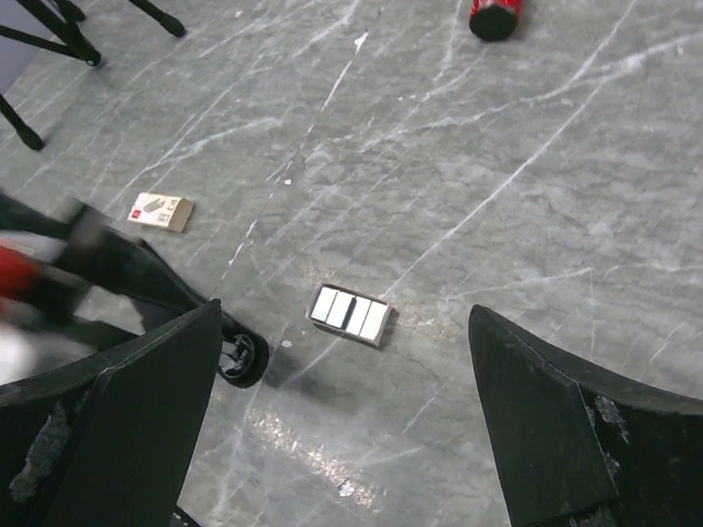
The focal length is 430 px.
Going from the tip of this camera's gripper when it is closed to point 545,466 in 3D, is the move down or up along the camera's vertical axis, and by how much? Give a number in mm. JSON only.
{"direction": "down", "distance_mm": 23}

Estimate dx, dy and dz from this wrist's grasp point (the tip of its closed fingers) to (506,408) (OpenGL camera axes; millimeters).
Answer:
(43, -20, 38)

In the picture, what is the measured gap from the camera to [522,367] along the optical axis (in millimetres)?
100

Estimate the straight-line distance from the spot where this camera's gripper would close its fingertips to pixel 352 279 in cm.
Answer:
17.5

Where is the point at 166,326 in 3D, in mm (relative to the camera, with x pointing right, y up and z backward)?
(-54, -18, -119)

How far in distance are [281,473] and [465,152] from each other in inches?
10.53

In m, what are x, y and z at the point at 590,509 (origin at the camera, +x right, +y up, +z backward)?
(0.040, -0.043, -0.073)

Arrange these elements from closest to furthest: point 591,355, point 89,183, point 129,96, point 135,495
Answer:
point 135,495
point 591,355
point 89,183
point 129,96

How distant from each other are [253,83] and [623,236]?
1.196 ft

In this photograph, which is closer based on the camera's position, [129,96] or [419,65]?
[419,65]

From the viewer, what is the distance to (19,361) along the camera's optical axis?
0.117 m

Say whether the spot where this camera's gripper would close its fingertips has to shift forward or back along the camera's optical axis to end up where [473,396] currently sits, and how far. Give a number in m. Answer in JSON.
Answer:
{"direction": "forward", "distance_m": 0.118}

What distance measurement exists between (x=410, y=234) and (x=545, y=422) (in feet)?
0.790

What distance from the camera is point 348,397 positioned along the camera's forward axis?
11.48 inches

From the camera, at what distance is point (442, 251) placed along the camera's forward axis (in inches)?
12.20

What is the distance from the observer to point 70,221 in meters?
0.171

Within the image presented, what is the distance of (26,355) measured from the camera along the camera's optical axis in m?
0.119

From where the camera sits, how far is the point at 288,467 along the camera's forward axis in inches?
11.30

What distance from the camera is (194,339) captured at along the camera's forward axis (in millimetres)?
125

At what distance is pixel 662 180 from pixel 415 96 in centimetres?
19.7

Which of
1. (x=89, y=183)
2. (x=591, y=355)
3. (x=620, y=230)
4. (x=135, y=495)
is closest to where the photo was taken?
(x=135, y=495)

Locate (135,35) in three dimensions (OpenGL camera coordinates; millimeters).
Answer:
(-288, 290, -549)

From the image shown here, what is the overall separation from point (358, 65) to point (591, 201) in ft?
0.795

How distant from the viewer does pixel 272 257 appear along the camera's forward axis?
353 mm

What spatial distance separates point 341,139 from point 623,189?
0.724ft

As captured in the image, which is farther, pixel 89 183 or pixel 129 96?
pixel 129 96

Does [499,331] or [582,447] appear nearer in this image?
[582,447]
